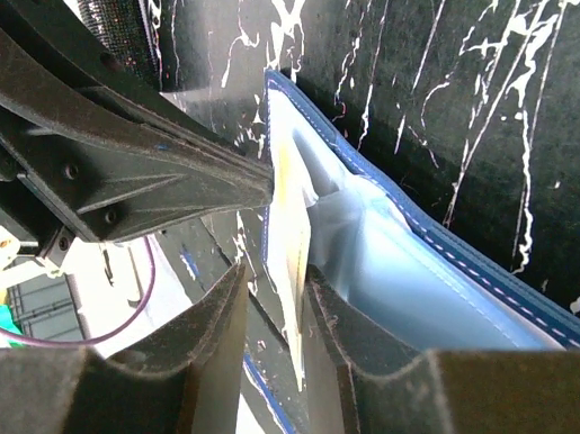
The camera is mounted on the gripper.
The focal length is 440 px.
Of the two, the spot at pixel (58, 336) and the spot at pixel (267, 7), which one is farther back? Reply in plain English.
The spot at pixel (58, 336) is farther.

Of the two, the spot at pixel (320, 168) and the spot at pixel (408, 263), which one is farther back? Reply in plain English.
The spot at pixel (320, 168) is farther.

Of the two, the spot at pixel (335, 238) and the spot at pixel (28, 421), which one is farther back? Reply in plain English.
The spot at pixel (335, 238) is farther.

What distance separates the spot at pixel (313, 334) from the camera? Answer in mm. Reply in plain English.
The depth is 103 mm.

